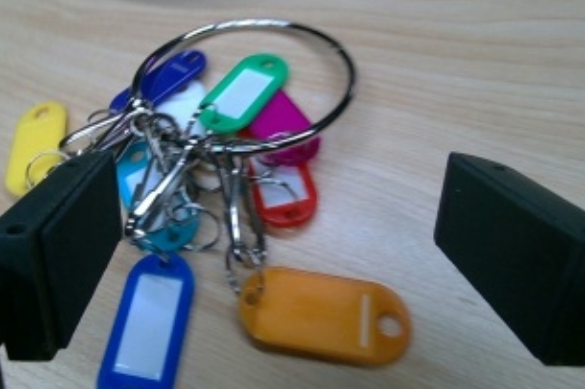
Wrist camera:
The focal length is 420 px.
Input: For an observer opposite the camera and looking at it, does the orange tag near x=332, y=317 appear to the right of the blue tag near x=140, y=361?
Output: no
Input: Viewed from the camera, which direction does the orange tag near x=332, y=317 move if it trades places with the blue tag near x=140, y=361: left or right?
Output: left
